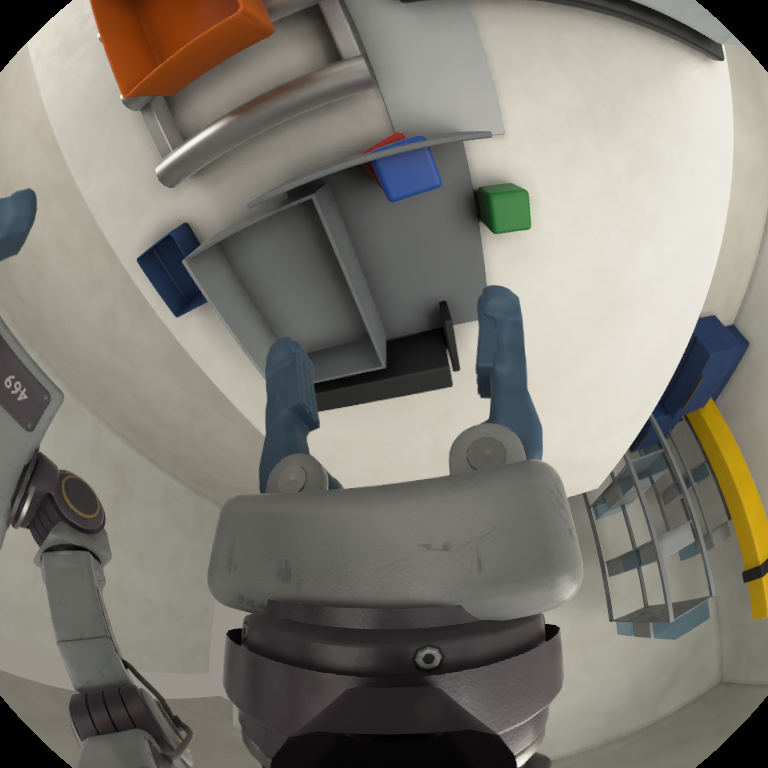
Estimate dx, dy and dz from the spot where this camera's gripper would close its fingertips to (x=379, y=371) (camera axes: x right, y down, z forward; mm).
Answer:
(-9, 4, 318)

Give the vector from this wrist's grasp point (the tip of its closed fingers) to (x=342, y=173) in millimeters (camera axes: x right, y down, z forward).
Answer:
(-50, -224, 165)

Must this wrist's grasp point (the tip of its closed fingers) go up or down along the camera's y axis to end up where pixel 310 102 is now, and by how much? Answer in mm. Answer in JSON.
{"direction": "up", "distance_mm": 251}

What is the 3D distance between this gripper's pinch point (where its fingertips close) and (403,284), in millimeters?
304

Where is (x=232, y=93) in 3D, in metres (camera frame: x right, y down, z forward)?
(-0.178, -0.341, 0.196)

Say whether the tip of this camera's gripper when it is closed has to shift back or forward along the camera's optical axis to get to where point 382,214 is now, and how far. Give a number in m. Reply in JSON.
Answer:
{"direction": "forward", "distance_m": 0.205}

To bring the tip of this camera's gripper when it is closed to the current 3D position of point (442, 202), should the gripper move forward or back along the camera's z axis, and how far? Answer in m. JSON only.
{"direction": "forward", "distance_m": 0.191}

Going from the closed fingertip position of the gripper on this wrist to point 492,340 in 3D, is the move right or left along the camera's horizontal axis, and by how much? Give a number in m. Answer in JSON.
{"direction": "right", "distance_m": 0.032}

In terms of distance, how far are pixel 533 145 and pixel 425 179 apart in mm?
192

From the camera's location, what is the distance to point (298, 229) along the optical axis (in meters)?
0.325

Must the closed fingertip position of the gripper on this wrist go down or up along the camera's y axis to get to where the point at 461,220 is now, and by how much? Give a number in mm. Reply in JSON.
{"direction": "up", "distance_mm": 184}

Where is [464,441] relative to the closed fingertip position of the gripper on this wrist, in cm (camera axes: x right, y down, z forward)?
(1.7, 3.6, -5.3)

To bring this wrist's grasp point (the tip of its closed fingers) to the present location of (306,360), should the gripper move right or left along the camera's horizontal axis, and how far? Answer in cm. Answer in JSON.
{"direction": "left", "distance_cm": 3.5}

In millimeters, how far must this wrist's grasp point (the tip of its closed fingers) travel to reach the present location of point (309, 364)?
37

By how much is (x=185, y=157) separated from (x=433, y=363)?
419 millimetres

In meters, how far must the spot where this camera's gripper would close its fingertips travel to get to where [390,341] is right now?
0.361

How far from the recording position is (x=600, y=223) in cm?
30.9

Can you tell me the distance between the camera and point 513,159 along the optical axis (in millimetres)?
267

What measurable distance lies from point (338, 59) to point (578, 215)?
365 millimetres

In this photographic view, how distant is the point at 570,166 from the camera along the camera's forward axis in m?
0.259
